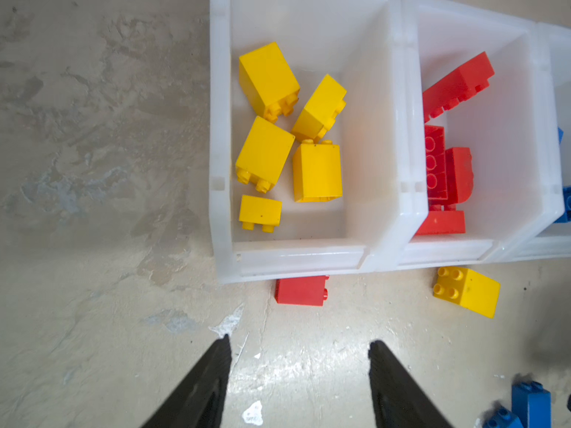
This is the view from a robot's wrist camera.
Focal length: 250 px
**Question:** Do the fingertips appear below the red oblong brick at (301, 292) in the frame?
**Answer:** Yes.

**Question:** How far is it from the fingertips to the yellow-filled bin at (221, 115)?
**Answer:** 11.6 centimetres.

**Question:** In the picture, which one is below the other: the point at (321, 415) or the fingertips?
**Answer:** The point at (321, 415).

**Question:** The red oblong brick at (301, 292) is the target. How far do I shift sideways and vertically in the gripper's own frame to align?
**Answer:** Left 0.2 centimetres, then down 5.0 centimetres.

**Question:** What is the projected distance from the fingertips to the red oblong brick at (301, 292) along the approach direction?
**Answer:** 8.7 centimetres.

